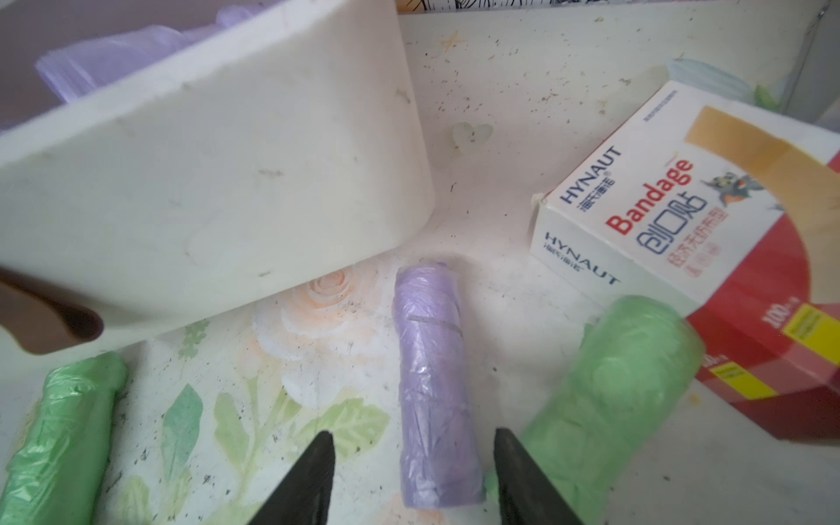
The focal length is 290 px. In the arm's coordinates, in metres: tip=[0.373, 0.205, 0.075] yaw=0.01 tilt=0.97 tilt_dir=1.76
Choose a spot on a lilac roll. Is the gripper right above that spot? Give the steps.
Lilac roll: at (439, 462)
Where the gripper would land: (436, 441)
Gap right in the image ≈ 0.000 m
Gap up in the image ≈ -0.007 m
Image right, in the arm's axes = (cos(yaw), sin(yaw)) = (cos(0.01), sin(0.01)) = (1.000, 0.010)
Image up, in the arm's axes = (-sin(yaw), cos(yaw)) = (-0.010, 1.000)
Move = gap right × image right + gap up × image up = 0.000 × (1.000, 0.010) + (-0.007) × (-0.010, 1.000) = (0.000, -0.007) m
Target = tip + move = (0.373, 0.205) + (0.000, -0.007) = (0.373, 0.198) m
Distance to move = √(0.000² + (-0.007)²) = 0.007 m
Lined up (within 0.02 m)? 0.007 < 0.02, so yes
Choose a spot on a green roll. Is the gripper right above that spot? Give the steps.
Green roll: at (637, 365)
Where the gripper would land: (436, 441)
Gap right in the image ≈ 0.082 m
Gap up in the image ≈ 0.026 m
Image right, in the arm's axes = (cos(yaw), sin(yaw)) = (cos(0.01), sin(0.01)) = (1.000, 0.010)
Image up, in the arm's axes = (-sin(yaw), cos(yaw)) = (-0.010, 1.000)
Move = gap right × image right + gap up × image up = 0.082 × (1.000, 0.010) + 0.026 × (-0.010, 1.000) = (0.082, 0.027) m
Target = tip + move = (0.373, 0.205) + (0.082, 0.027) = (0.455, 0.232) m
Distance to move = √(0.082² + 0.027²) = 0.086 m
Lined up (within 0.02 m)? 0.086 ≥ 0.02, so no
